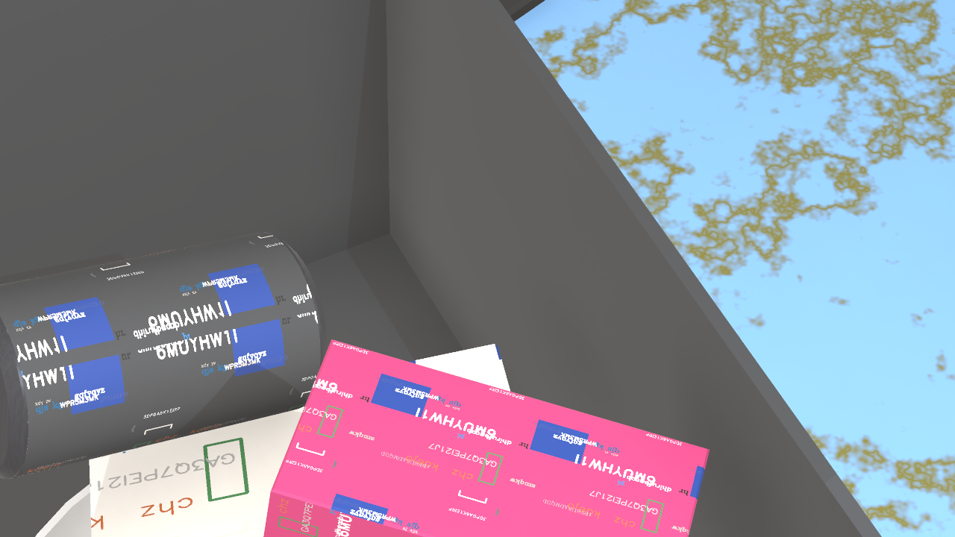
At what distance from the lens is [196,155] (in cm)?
106.8

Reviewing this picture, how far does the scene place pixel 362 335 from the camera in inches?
44.43

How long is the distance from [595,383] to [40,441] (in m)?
0.21

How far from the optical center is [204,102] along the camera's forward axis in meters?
1.05

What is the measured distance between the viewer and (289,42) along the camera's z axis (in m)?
1.04

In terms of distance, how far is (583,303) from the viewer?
96.5cm

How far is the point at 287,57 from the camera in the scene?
1051 millimetres

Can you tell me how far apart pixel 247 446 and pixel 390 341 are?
0.17m

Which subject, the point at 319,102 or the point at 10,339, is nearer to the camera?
the point at 10,339

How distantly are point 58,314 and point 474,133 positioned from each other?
0.623ft

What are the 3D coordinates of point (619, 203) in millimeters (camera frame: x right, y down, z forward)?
(48, -22, 897)

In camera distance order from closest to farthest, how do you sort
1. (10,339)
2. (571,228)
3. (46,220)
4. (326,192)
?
(10,339), (571,228), (46,220), (326,192)

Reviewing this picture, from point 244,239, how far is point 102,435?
0.09m

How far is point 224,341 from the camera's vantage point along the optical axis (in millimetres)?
926

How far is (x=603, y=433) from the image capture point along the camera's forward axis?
2.846 feet

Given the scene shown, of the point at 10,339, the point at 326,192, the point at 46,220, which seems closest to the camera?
the point at 10,339

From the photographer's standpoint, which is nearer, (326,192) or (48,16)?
(48,16)

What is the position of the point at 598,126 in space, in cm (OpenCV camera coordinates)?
(5.5, -6.5, 121.1)

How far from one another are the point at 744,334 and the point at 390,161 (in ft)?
0.55

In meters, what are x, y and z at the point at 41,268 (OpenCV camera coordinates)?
(-0.176, 0.000, 1.073)

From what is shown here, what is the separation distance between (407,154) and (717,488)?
253 mm

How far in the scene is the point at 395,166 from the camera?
112.2 centimetres
